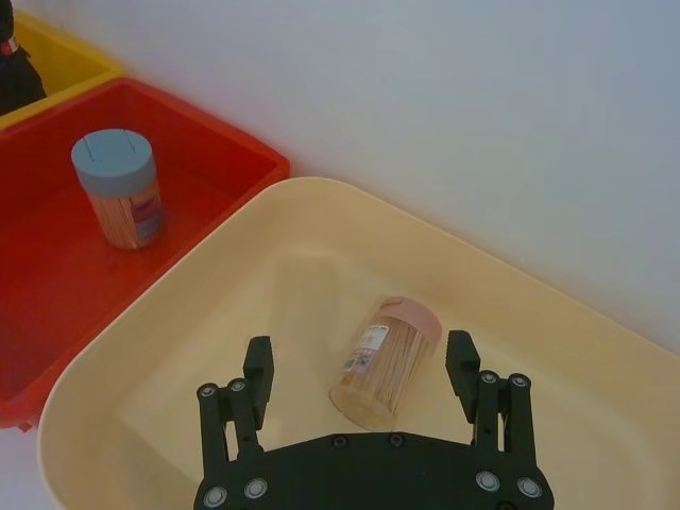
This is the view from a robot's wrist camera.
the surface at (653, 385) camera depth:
28.0 cm.
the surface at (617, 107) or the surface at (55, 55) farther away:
The surface at (55, 55).
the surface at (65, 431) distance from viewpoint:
19.4 cm.
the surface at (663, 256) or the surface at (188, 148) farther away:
The surface at (188, 148).
